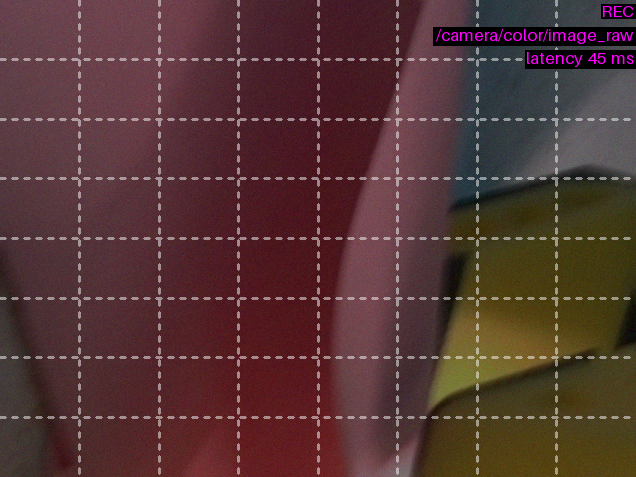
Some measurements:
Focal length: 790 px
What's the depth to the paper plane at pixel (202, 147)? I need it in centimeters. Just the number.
8.8
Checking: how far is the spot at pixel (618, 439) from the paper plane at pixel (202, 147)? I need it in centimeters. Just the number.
5.4
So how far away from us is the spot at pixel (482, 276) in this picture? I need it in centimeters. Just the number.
13.0
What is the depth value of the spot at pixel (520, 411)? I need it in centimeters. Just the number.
8.5
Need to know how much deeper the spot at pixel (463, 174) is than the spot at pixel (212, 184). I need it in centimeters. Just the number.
7.8
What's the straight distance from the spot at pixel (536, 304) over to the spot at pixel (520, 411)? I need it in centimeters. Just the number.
5.4
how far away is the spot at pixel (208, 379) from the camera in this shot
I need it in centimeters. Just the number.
9.7
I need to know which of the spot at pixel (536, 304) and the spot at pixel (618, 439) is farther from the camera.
spot at pixel (536, 304)
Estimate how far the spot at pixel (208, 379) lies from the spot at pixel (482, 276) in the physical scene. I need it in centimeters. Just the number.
5.4
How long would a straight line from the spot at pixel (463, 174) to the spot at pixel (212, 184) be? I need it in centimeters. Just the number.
9.0
